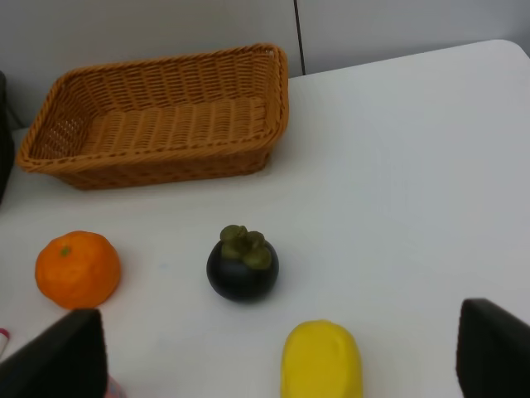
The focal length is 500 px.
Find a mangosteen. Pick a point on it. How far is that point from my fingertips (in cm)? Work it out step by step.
Where the fingertips would meet: at (277, 325), depth ≈ 12.0 cm
Mangosteen: at (243, 267), depth ≈ 40.9 cm
Forward = object depth − fingertip depth = 40.9 − 12.0 = 28.9 cm
Right of the fingertips ≈ -2.1 cm
Down from the fingertips ≈ 2.5 cm
Total distance = √(forward² + right² + down²) = √(28.9² + (-2.1)² + 2.5²) = 29.1 cm
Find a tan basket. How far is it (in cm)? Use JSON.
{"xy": [195, 116], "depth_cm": 66.4}
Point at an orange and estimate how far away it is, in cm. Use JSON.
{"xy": [78, 269], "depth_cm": 43.9}
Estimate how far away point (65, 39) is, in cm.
68.0
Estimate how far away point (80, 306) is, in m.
0.448
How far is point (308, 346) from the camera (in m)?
0.343
